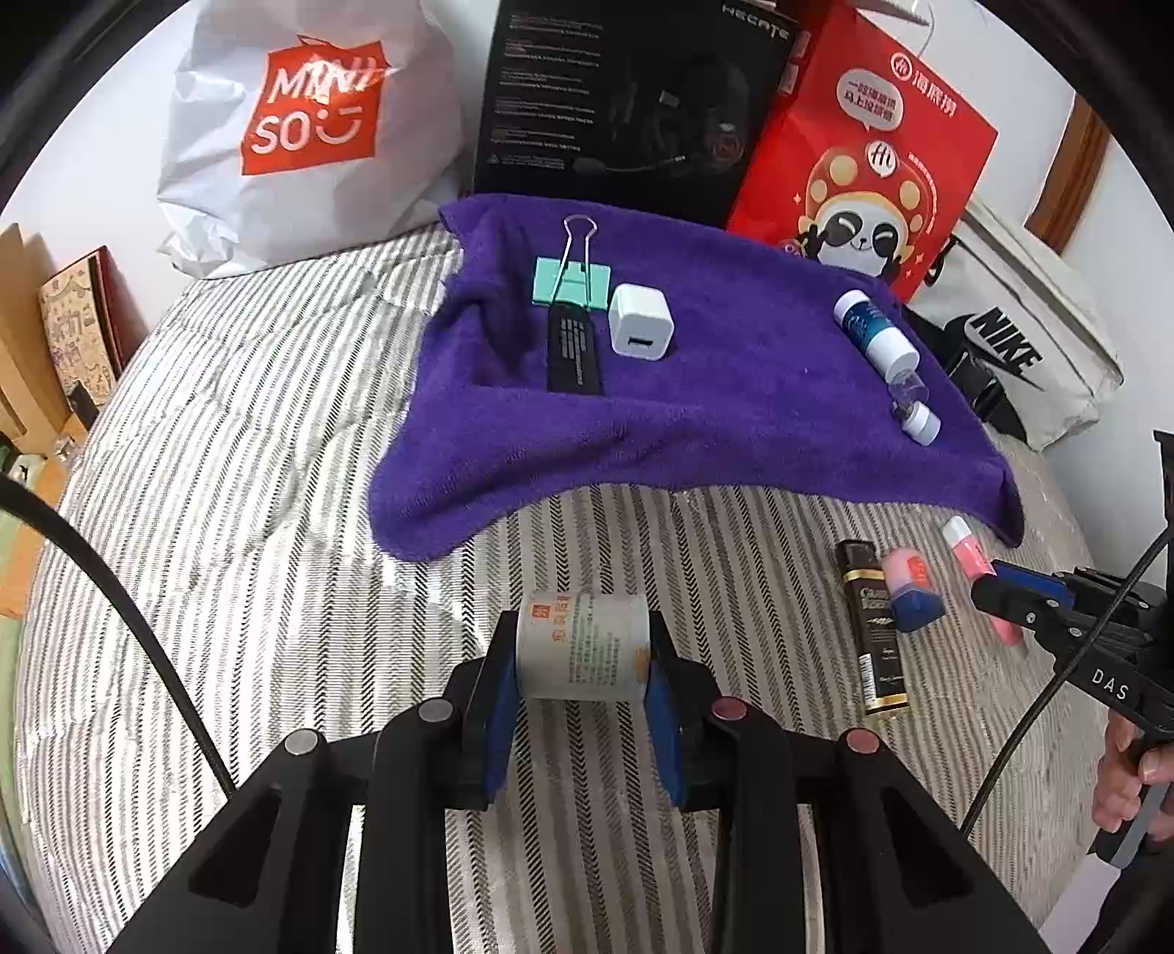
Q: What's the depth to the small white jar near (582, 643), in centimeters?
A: around 9.9 cm
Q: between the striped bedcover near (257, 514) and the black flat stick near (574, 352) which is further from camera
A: the black flat stick
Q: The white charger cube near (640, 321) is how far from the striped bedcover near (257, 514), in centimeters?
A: around 18.6 cm
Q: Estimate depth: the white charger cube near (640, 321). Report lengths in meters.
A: around 0.197 m
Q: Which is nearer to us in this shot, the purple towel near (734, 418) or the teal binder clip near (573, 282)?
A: the purple towel
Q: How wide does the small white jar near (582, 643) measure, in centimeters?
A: around 3.1 cm
